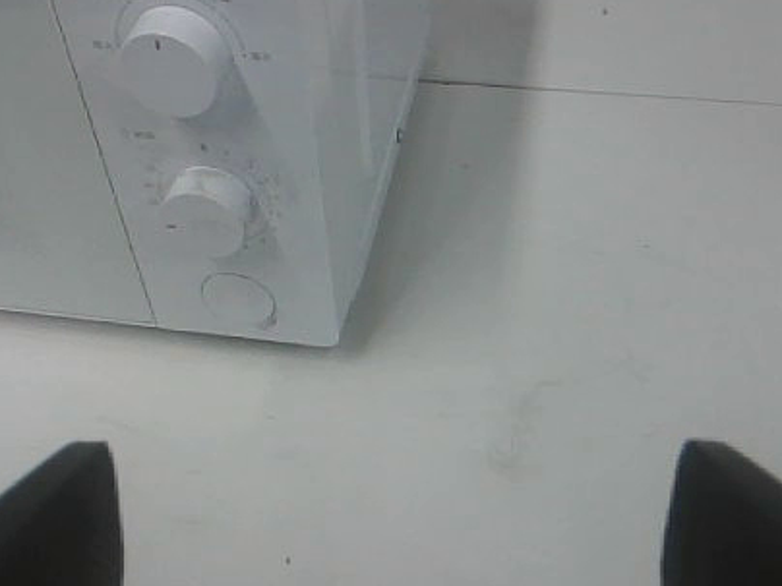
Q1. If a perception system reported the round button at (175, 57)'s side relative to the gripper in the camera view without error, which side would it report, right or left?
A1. Left.

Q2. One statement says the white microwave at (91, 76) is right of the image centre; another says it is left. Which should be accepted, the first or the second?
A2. The second.

